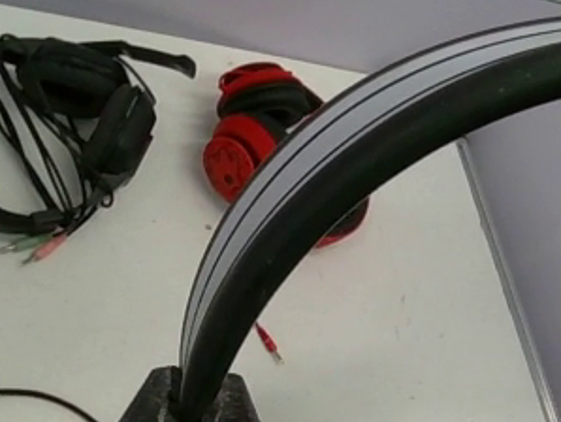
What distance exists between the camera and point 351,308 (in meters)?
0.746

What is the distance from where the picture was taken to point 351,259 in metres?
0.777

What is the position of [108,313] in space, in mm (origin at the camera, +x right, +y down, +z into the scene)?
(-142, 85, 598)

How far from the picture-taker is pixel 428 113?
0.105 metres

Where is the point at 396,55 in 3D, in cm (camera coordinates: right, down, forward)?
(13.6, -18.2, 91.9)

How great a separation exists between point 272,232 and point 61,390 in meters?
0.486

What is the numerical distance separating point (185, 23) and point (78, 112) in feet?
0.674

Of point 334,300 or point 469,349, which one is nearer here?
point 334,300

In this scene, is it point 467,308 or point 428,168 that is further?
point 428,168

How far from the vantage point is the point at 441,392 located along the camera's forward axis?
762mm

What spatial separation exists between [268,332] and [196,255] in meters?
0.097

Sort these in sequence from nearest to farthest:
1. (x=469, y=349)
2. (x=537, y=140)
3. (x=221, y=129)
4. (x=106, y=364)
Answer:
(x=106, y=364) < (x=221, y=129) < (x=469, y=349) < (x=537, y=140)

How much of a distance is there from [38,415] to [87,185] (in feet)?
0.644

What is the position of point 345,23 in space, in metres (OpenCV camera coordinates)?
(0.069, -0.201, 0.842)

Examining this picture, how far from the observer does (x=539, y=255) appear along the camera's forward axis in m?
0.933

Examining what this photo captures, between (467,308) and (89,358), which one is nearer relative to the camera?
(89,358)

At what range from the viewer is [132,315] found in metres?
0.609

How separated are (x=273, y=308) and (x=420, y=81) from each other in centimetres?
59.3

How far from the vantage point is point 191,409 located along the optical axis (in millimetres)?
111

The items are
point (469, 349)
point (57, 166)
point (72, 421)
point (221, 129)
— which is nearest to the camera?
point (72, 421)

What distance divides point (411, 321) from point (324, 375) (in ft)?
0.459

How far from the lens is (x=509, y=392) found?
0.818 meters

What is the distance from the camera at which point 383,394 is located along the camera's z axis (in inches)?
28.30
